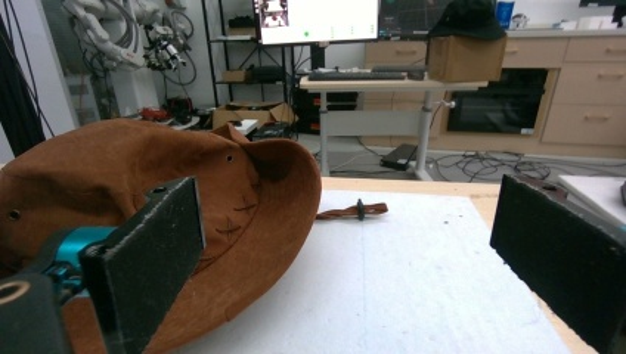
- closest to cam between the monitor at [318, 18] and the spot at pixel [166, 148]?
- The spot at pixel [166, 148], by the look of it.
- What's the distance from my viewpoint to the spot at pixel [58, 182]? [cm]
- 21.9 centimetres or so.
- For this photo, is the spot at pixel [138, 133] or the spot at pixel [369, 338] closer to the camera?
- the spot at pixel [369, 338]
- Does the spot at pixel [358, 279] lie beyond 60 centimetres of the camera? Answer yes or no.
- No
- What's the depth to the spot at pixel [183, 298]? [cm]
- Looks like 22.4 centimetres.
